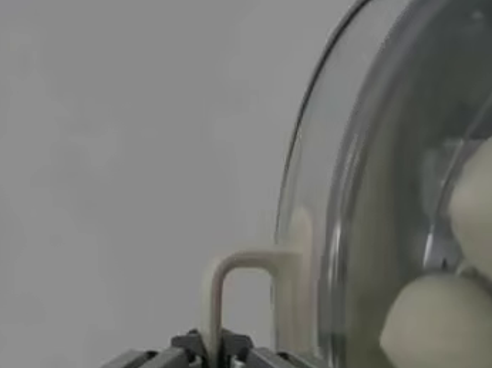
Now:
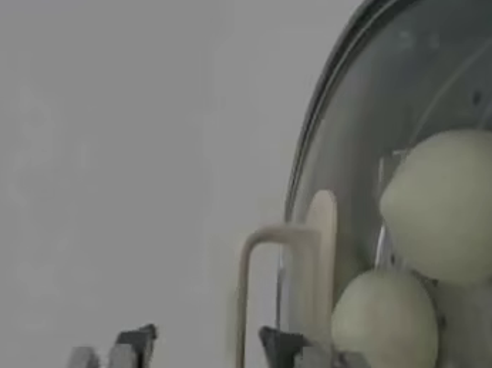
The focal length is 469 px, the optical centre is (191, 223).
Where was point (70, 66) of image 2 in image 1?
[84, 64]
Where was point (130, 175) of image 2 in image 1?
[149, 178]
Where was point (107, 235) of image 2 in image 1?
[126, 241]
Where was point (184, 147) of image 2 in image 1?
[205, 147]
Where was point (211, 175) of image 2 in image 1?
[234, 176]
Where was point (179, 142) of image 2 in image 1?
[201, 143]
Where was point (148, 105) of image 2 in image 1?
[167, 105]
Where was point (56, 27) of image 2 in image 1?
[69, 24]
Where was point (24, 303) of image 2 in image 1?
[41, 314]
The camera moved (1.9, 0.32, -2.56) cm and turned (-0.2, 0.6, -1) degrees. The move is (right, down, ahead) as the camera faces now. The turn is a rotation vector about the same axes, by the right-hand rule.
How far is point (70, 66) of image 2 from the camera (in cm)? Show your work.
In image 1: (84, 64)
Lens distortion: small
With the camera's turn undone = (84, 64) rotated by (0.2, -0.6, 1) degrees = (82, 60)
Parallax in x = 82 − 70 = 12 px
Pixels from centre = 82 − 191 = -109 px
Depth = (focal length × move right − pixels from centre × move ahead) / parallax = (469 × 1.9 − (-109) × (-2.56)) / 12 = (891.1 − 279.04) / 12 = 612.06 / 12 = 51.0 cm
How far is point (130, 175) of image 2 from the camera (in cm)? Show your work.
In image 1: (149, 178)
Lens distortion: small
With the camera's turn undone = (149, 178) rotated by (0.2, -0.6, 1) degrees = (145, 176)
Parallax in x = 145 − 130 = 15 px
Pixels from centre = 145 − 191 = -46 px
Depth = (focal length × move right − pixels from centre × move ahead) / parallax = (469 × 1.9 − (-46) × (-2.56)) / 15 = (891.1 − 117.76) / 15 = 773.34 / 15 = 51.6 cm
